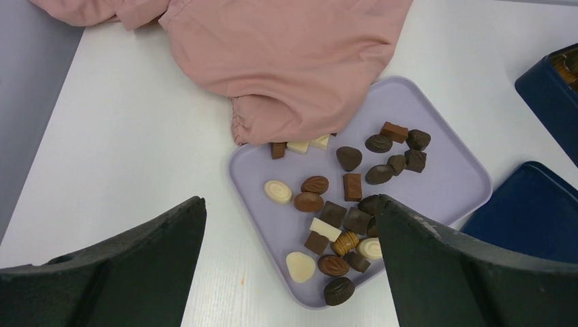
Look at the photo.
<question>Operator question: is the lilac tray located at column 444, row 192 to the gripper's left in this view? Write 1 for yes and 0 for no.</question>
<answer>0</answer>
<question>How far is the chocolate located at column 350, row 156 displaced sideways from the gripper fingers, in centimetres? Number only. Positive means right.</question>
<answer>7.5</answer>
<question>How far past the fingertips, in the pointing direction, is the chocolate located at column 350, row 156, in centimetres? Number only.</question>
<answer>16.8</answer>
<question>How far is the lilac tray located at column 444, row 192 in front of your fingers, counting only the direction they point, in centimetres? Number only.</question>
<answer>13.8</answer>
